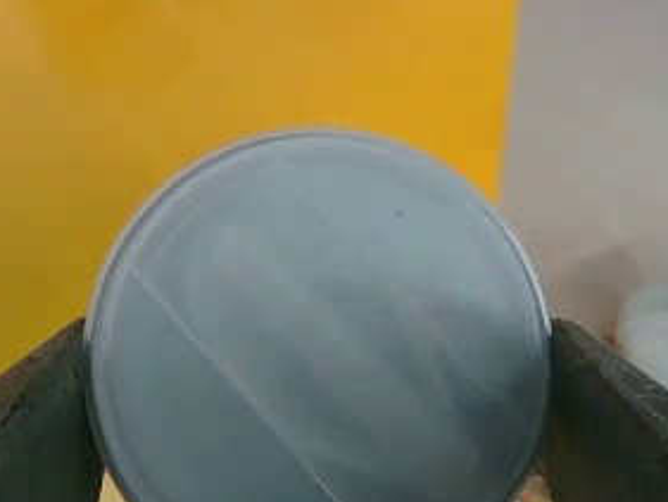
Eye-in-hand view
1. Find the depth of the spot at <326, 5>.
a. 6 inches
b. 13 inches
b
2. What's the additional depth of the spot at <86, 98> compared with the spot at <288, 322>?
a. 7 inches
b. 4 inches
a
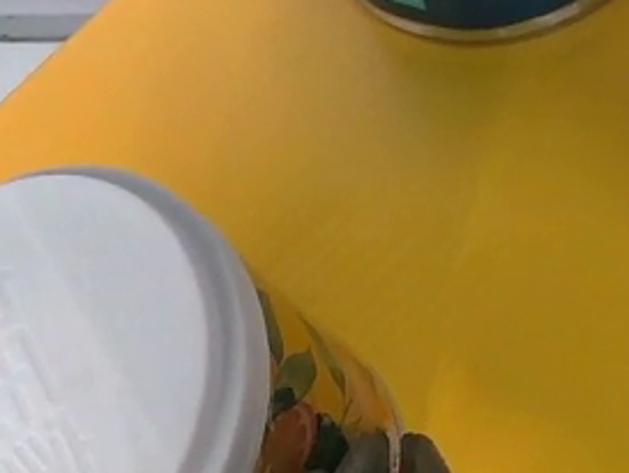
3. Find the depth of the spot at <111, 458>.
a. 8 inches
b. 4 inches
b
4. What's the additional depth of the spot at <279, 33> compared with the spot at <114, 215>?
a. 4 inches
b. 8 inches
a
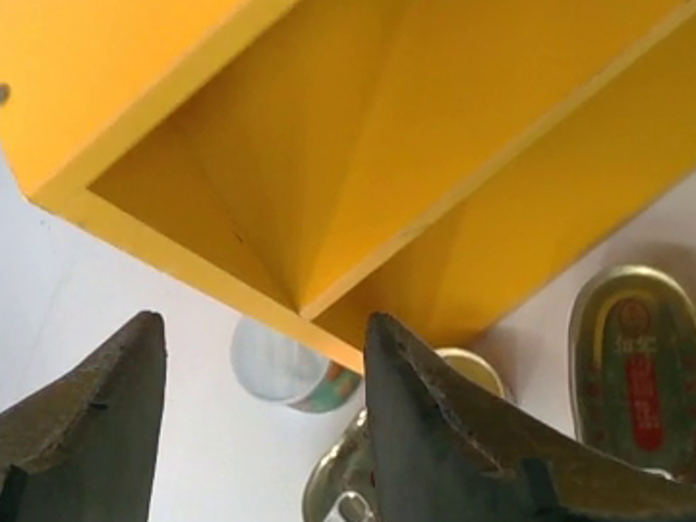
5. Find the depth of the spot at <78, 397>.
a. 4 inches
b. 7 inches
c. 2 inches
a
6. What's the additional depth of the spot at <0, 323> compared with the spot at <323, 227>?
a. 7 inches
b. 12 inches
b
